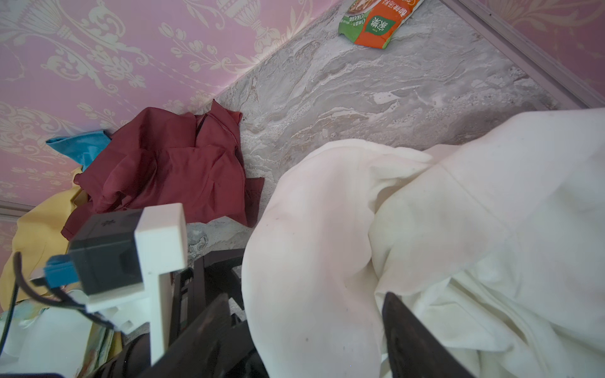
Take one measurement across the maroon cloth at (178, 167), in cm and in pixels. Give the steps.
Physical span ≈ 29.2 cm
Endpoints: (77, 175), (243, 163)
Span in pixels = √((243 - 77)² + (175 - 163)²) = 166 px
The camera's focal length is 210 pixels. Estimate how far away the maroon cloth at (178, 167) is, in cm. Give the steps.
Distance = focal length × physical span / span in pixels = 210 × 29.2 / 166 = 36.9 cm
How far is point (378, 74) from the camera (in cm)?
33.2
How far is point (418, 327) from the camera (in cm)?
7.2
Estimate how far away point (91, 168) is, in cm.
36.2
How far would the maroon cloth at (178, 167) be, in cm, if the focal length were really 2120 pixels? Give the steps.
Distance = focal length × physical span / span in pixels = 2120 × 29.2 / 166 = 372.9 cm
